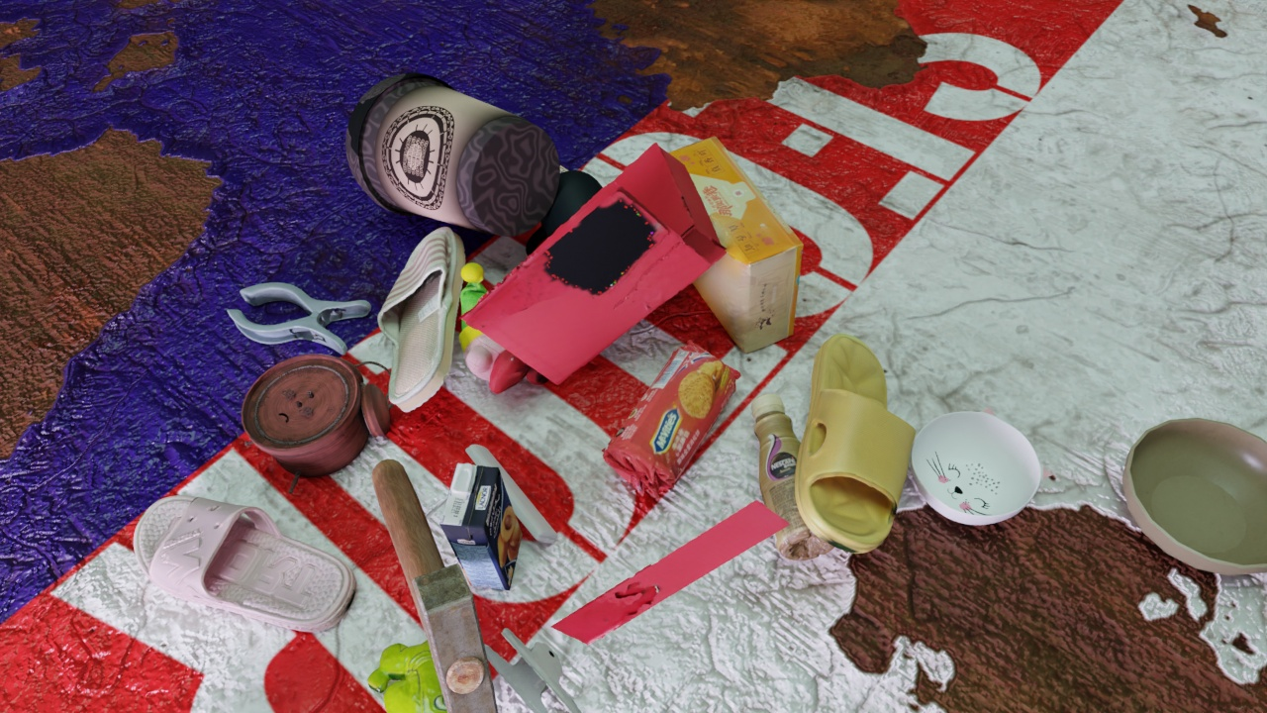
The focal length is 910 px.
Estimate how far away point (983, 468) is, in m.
0.831
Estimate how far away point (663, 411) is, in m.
0.868
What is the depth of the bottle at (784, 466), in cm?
86.9
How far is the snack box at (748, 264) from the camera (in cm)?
99.8
